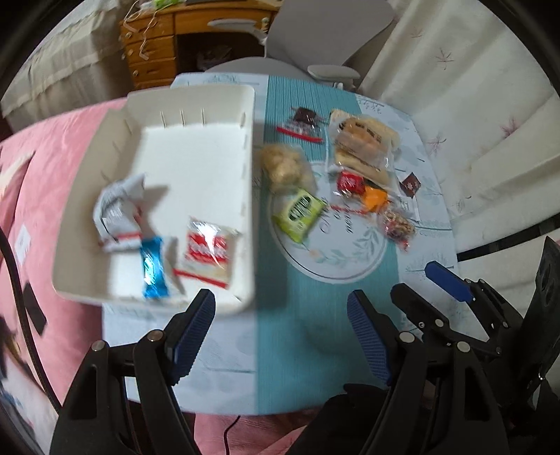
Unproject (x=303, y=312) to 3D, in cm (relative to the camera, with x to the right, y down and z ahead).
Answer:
(3.2, 9.7, 26.7)

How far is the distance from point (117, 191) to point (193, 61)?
4.480ft

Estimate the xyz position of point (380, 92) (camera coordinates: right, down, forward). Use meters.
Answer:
(0.313, -0.444, 0.499)

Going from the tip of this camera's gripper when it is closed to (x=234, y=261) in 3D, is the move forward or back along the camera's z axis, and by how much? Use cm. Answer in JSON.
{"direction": "forward", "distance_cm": 13.6}

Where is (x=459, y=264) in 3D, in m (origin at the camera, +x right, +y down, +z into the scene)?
(0.401, 0.059, 0.350)

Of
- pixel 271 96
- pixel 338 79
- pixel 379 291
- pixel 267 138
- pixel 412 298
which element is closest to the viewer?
pixel 412 298

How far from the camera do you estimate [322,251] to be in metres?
0.297

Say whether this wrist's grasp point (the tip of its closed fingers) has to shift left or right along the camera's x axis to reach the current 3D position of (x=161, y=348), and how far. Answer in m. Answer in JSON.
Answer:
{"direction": "left", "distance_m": 0.046}

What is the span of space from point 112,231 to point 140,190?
66 millimetres

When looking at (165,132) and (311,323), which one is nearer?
(311,323)

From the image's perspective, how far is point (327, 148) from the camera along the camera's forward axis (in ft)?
1.108

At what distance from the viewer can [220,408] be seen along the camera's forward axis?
206mm

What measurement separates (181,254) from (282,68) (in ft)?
2.883

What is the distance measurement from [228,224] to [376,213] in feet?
0.781

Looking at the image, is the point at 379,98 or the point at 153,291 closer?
the point at 153,291

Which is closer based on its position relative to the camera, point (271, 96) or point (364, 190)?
point (364, 190)

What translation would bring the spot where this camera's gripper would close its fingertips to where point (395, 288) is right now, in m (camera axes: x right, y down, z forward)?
(0.086, 0.003, 0.007)

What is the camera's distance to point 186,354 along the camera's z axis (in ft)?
0.244

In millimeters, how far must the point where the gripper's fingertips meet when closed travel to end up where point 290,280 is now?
148

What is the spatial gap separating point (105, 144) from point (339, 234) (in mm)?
392

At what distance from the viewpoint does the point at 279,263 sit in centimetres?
28.1

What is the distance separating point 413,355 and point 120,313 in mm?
310

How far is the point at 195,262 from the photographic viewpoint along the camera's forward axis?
247 mm

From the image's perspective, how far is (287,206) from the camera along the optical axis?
0.287 metres

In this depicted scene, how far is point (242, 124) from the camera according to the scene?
0.331 m

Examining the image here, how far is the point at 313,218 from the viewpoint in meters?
0.293

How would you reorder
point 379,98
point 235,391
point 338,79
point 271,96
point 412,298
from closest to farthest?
point 412,298 < point 235,391 < point 271,96 < point 338,79 < point 379,98
